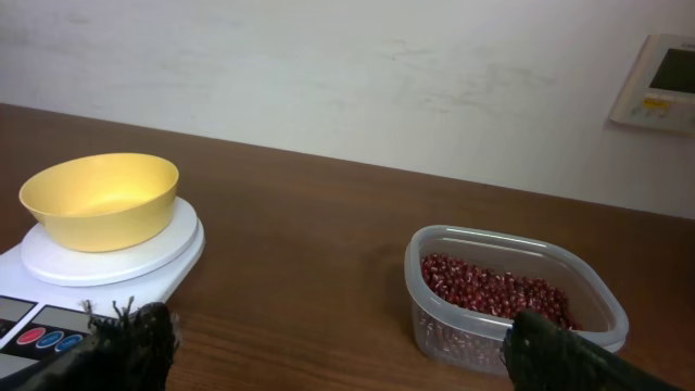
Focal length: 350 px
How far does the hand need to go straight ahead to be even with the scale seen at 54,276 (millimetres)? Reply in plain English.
The fingertips would draw level with the scale seen at 54,276 after a forward move of 152 mm.
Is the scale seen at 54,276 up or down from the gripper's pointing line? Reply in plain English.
To aim directly at the scale seen at 54,276, the end effector must shift, in its own frame, down.
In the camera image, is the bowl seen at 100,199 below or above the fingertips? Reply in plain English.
The bowl seen at 100,199 appears above the fingertips in the camera image.
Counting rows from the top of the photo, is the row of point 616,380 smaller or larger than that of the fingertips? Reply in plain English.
The row number is larger for point 616,380.
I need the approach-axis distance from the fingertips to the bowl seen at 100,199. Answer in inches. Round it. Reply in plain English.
Depth-wise, along the approach, the bowl seen at 100,199 lies in front of the fingers by 10 in.
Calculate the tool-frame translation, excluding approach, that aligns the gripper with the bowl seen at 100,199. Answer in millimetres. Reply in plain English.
In the gripper's own frame, pointing the fingers straight at the bowl seen at 100,199 calls for a shift of 250 mm to the left and 81 mm down.
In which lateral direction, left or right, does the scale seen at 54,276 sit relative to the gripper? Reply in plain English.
Horizontally, the scale seen at 54,276 is offset from the gripper to the left.
